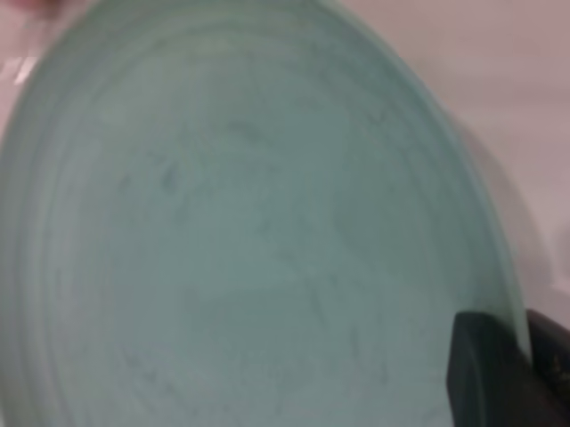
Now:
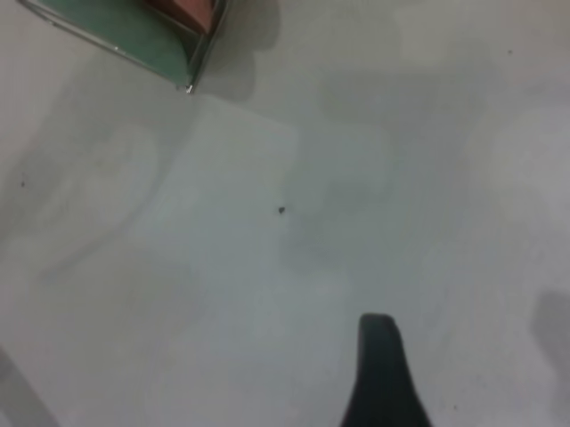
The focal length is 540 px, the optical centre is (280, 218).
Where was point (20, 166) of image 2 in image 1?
out of view
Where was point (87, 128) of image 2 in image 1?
out of view
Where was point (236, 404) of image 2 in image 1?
out of view
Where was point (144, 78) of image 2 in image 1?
out of view
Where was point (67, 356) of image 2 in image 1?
out of view
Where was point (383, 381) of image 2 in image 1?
on the gripper
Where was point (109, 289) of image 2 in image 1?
out of view
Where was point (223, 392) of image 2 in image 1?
out of view
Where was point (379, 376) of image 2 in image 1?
on the gripper
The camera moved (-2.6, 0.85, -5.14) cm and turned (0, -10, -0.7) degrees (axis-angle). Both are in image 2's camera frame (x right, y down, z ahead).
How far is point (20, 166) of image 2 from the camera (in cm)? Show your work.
In image 1: out of view, so can't triangulate
Depth by eye ≈ 49.9 cm
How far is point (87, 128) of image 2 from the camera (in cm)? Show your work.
In image 1: out of view, so can't triangulate
Depth by eye ≈ 45.2 cm
